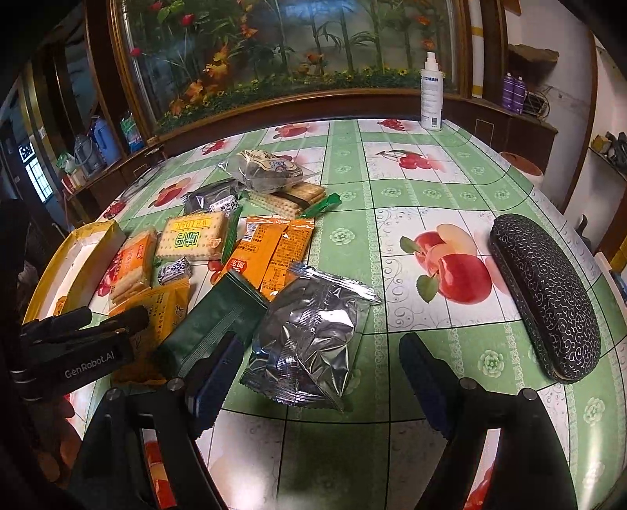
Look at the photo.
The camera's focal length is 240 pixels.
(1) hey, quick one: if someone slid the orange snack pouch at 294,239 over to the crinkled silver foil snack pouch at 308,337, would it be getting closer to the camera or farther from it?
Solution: Closer
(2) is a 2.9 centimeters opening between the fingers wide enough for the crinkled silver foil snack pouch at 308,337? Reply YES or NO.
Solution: NO
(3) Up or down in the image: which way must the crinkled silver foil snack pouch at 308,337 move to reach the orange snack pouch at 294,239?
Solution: Up
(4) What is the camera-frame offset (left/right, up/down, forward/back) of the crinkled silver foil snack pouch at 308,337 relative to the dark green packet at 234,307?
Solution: 5.4 centimeters to the right, 1.1 centimeters down, 3.0 centimeters back
